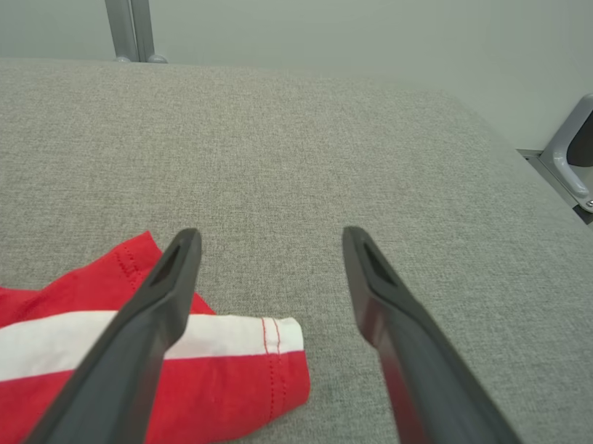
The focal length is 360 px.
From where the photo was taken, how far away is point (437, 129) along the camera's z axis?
0.330 meters

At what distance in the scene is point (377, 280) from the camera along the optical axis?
0.086 metres

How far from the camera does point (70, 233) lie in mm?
180

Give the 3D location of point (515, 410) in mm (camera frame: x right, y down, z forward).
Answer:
(98, 85, 172)

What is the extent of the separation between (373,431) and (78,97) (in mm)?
306

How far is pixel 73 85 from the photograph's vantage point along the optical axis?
0.944 feet

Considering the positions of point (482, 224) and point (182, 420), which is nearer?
point (182, 420)

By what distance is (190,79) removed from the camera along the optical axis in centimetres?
33.1

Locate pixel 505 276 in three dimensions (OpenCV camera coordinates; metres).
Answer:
(0.122, 0.032, 0.224)

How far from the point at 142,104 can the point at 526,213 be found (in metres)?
0.301

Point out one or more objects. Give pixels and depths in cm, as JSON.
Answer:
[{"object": "leg hem", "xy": [287, 356], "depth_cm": 14.5}]

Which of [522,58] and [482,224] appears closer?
[482,224]

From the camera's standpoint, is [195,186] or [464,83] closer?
[195,186]

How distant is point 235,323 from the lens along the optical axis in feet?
0.493

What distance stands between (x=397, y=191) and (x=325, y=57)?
0.519 meters

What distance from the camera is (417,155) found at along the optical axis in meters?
0.292

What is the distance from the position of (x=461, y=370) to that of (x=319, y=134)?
241 mm

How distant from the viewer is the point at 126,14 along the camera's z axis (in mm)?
565
